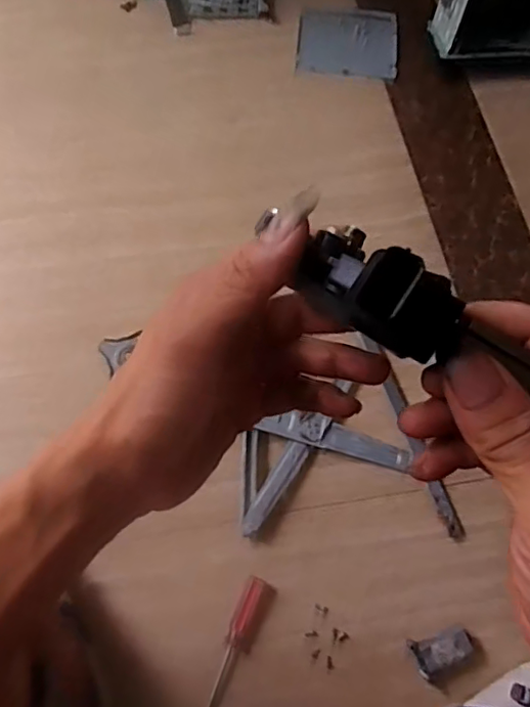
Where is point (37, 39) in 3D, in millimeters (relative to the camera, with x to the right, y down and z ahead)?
(-428, -589, 1098)

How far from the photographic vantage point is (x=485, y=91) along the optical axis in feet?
3.990

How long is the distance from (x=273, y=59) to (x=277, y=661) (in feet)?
3.231

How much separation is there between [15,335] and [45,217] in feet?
0.723

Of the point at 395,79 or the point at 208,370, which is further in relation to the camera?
the point at 395,79

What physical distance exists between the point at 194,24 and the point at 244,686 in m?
1.096

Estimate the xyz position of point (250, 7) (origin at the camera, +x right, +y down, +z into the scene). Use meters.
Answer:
(-0.029, -0.639, 1.113)

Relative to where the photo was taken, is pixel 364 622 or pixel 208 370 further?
pixel 364 622

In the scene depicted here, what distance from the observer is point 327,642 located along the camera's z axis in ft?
2.395

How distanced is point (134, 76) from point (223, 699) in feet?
3.344

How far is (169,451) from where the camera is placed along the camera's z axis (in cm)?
24.3

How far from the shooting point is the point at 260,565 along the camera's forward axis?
745 millimetres

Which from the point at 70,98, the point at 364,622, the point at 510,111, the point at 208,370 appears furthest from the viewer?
the point at 510,111

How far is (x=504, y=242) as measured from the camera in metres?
0.963

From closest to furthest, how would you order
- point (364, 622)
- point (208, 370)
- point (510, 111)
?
point (208, 370), point (364, 622), point (510, 111)

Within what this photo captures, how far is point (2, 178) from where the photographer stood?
3.218ft

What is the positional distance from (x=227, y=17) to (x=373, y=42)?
27.4 centimetres

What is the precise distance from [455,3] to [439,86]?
0.127 m

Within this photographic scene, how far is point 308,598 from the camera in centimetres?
74.7

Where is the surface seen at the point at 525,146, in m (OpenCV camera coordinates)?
(0.487, -0.388, 1.161)

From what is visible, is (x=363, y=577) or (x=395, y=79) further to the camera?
(x=395, y=79)

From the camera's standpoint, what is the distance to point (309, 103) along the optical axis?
1.068 metres

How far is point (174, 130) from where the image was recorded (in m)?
1.076
